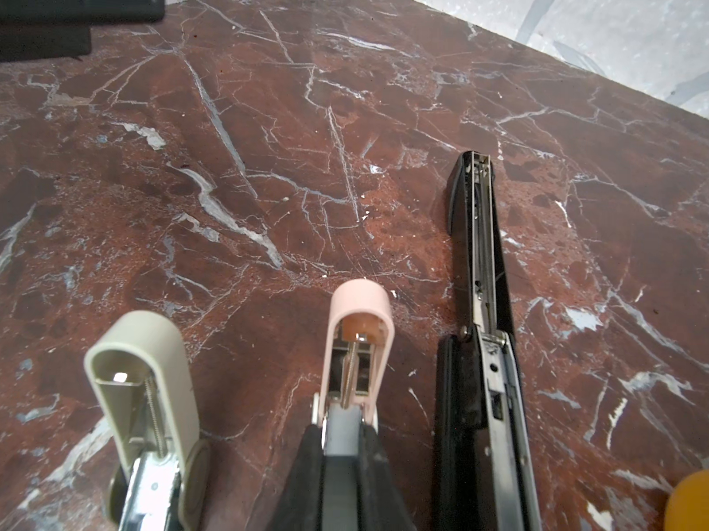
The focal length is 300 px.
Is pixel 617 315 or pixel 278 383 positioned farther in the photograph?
pixel 617 315

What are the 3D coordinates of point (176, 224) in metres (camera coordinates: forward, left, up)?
(0.193, 0.119, 0.026)

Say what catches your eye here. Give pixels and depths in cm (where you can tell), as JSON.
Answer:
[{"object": "small pink stapler", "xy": [361, 303]}, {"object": "long black stapler", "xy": [478, 239], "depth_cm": 18.6}, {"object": "beige stapler", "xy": [147, 348], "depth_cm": 8.4}]

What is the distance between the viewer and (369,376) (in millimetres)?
103

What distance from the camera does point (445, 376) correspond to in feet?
0.513

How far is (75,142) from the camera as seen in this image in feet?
0.726

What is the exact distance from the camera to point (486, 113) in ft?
1.057

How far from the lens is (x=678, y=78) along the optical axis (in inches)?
15.71

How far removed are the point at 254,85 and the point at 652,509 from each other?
0.393m

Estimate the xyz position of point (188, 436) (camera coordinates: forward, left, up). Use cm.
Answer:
(10.8, 6.2, -6.0)

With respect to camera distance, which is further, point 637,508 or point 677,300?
point 677,300

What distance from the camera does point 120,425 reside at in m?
0.098

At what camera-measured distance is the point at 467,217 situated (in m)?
0.200

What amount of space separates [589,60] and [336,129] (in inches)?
15.83

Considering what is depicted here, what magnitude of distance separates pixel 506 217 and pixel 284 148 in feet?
0.609

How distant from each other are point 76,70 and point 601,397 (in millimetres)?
481

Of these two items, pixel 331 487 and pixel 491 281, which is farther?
pixel 491 281

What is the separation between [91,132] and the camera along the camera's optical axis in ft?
0.753
